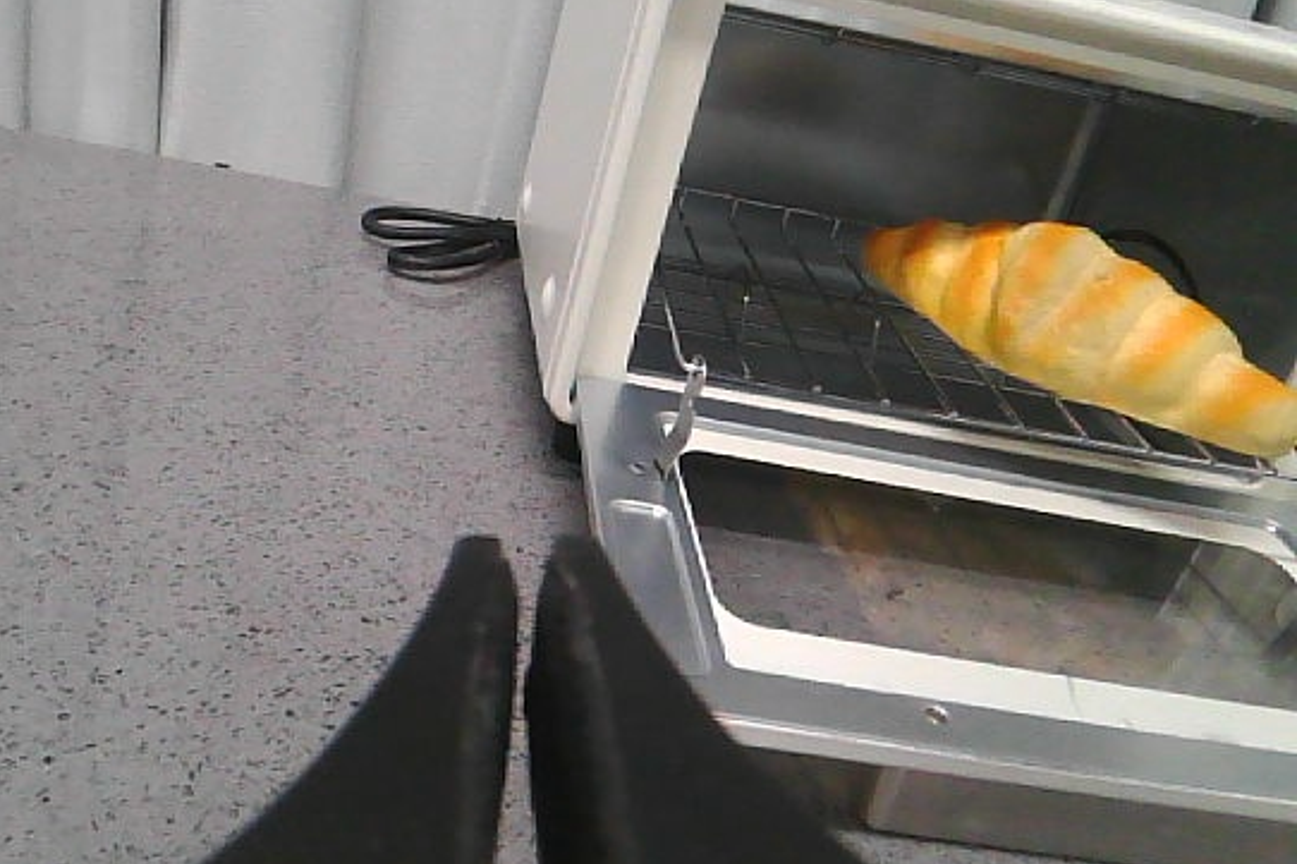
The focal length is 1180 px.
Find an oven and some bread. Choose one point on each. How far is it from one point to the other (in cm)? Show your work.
Oven: at (987, 604), depth ≈ 42.1 cm
Bread: at (1070, 317), depth ≈ 40.3 cm
Difference across the image ≈ 10.5 cm
Depth difference = 42.1 - 40.3 = 1.8 cm
Total distance = sqrt(difference across the image^2 + depth difference^2) = sqrt(10.5^2 + 1.8^2) = 10.7 cm
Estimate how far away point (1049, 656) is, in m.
0.400
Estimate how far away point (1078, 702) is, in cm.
31.4
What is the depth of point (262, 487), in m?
0.395
